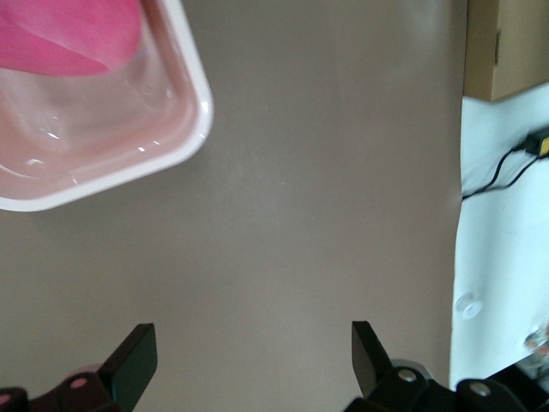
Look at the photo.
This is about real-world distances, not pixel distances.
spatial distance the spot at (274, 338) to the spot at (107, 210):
41.0 centimeters
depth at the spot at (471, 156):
63.4 centimeters
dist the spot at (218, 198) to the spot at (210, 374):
38.3 centimeters
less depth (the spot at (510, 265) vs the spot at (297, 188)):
The spot at (297, 188)
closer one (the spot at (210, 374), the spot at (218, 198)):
The spot at (218, 198)
